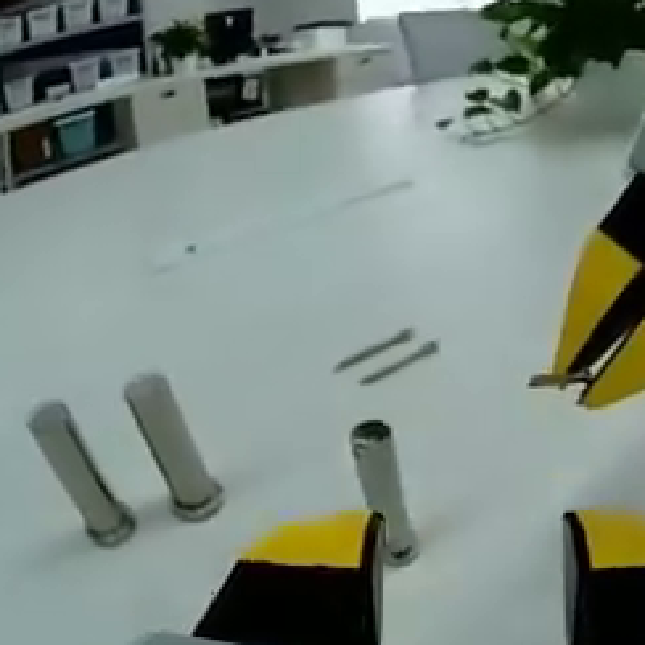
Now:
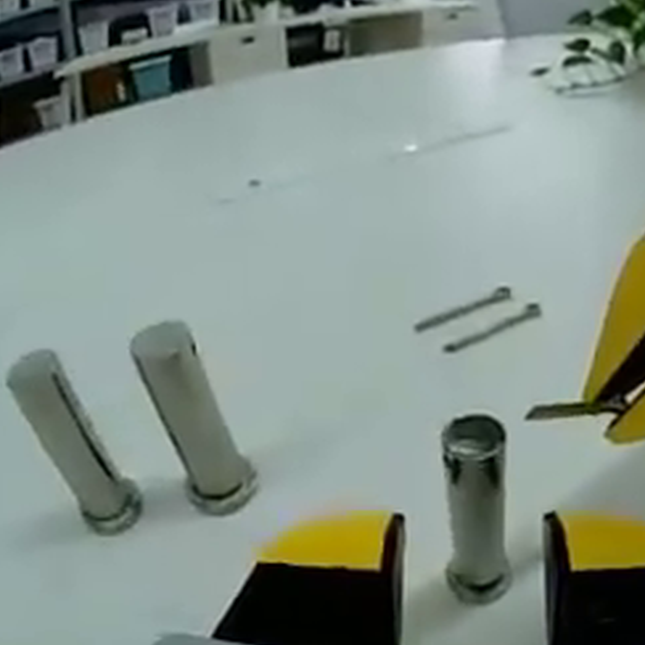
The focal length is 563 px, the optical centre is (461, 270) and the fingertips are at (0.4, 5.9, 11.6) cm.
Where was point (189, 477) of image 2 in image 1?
[171, 493]
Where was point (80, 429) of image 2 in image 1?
[86, 461]
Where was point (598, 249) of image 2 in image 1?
[509, 282]
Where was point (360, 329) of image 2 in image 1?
[291, 371]
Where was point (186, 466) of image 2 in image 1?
[169, 485]
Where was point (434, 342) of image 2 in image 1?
[352, 377]
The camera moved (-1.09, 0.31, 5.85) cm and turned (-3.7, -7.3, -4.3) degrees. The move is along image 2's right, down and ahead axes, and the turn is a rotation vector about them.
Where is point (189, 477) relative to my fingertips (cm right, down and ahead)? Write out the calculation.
Same point in image 1: (171, 493)
Lens distortion: too large to triangulate
Depth ≈ 16.2 cm
Right of the camera ≈ -9.0 cm
Down from the camera ≈ 6.9 cm
From the fingertips = (right, down, depth) - fingertips = (-9.0, 6.9, 16.2) - (0.4, 5.9, 11.6) = (-9.4, 1.0, 4.6) cm
If I closed now, would that point be between the fingertips? no
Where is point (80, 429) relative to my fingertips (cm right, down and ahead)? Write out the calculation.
Same point in image 1: (86, 461)
Lens distortion: too large to triangulate
Depth ≈ 14.0 cm
Right of the camera ≈ -11.8 cm
Down from the camera ≈ 4.9 cm
From the fingertips = (right, down, depth) - fingertips = (-11.8, 4.9, 14.0) - (0.4, 5.9, 11.6) = (-12.2, -1.0, 2.4) cm
If I closed now, would that point be between the fingertips? no
